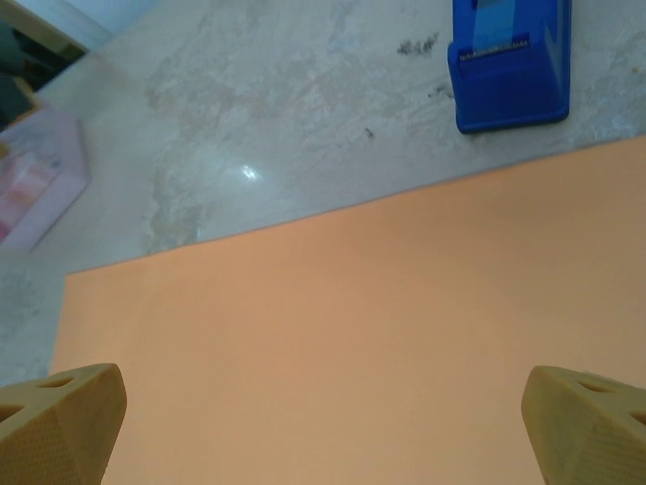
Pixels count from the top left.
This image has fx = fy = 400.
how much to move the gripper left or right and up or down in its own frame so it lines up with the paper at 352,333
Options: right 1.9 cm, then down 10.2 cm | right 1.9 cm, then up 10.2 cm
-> right 1.9 cm, then down 10.2 cm
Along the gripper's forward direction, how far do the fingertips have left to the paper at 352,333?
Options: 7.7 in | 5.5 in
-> 5.5 in
